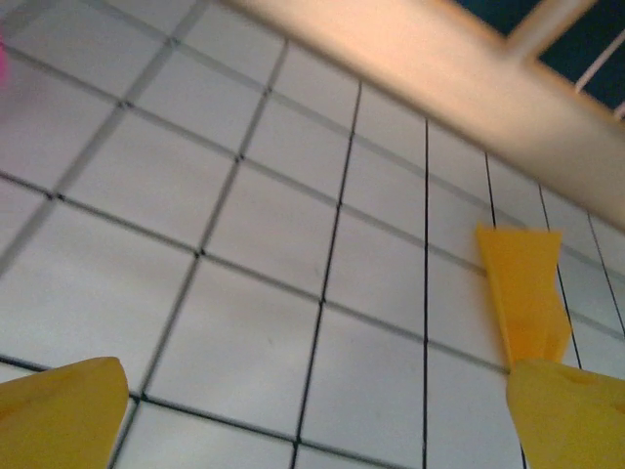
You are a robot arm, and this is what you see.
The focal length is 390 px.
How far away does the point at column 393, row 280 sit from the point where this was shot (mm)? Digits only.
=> 343
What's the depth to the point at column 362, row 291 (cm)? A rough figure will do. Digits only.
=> 32
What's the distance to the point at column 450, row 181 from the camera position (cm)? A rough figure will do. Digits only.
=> 46
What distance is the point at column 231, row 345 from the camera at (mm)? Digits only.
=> 254
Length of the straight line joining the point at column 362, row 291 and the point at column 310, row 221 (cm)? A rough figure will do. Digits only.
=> 7
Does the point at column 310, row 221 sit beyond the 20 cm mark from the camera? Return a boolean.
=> true
